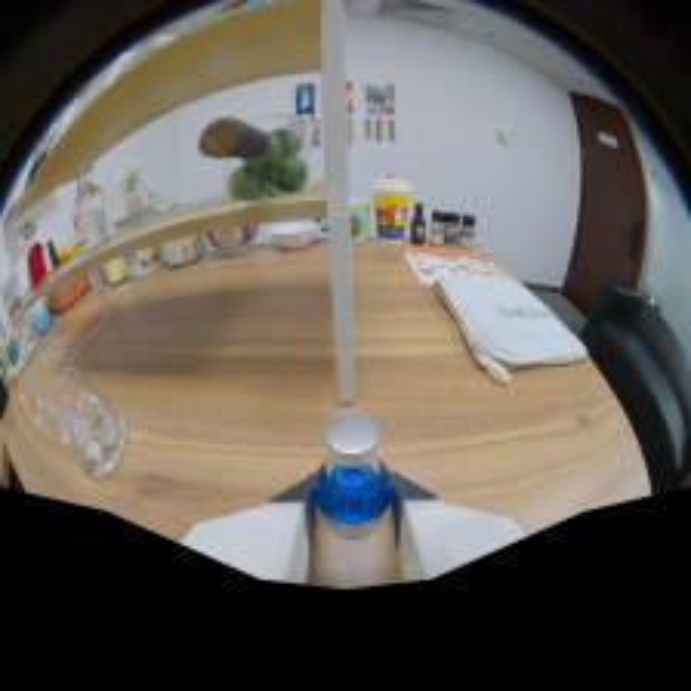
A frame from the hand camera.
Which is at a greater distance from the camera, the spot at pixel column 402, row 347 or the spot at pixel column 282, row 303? spot at pixel column 282, row 303
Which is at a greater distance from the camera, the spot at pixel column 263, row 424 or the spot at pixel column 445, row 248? spot at pixel column 445, row 248
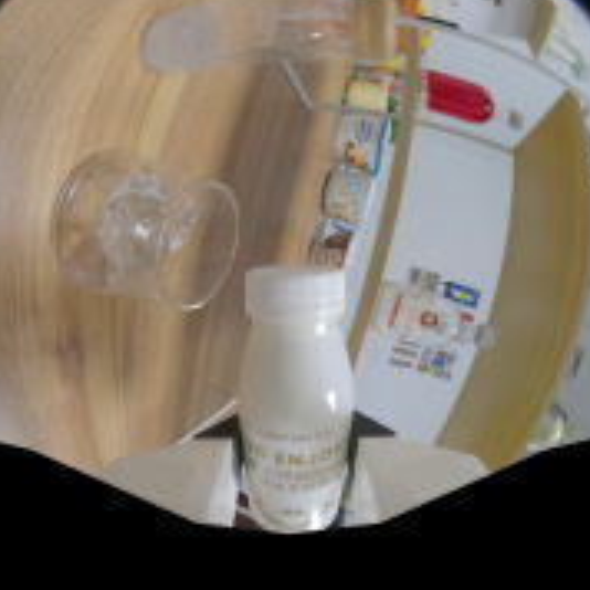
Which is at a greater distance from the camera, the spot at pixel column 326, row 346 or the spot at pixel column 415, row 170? spot at pixel column 415, row 170
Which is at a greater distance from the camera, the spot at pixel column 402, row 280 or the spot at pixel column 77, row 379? spot at pixel column 402, row 280
